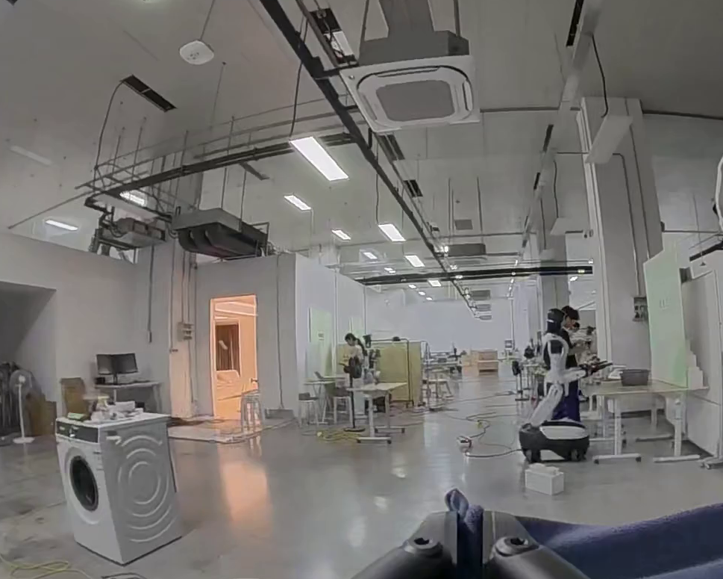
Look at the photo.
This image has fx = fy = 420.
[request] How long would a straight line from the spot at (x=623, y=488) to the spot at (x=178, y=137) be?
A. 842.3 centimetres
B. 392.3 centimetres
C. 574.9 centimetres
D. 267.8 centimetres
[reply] A
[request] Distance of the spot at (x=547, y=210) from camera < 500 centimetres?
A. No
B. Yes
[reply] A
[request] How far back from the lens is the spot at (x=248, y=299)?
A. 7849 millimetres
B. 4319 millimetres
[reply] A
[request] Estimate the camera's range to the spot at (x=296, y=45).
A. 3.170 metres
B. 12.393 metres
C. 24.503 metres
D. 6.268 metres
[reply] A
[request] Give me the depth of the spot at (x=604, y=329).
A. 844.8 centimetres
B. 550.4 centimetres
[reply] B
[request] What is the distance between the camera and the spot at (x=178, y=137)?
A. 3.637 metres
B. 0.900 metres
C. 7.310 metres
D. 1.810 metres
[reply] C
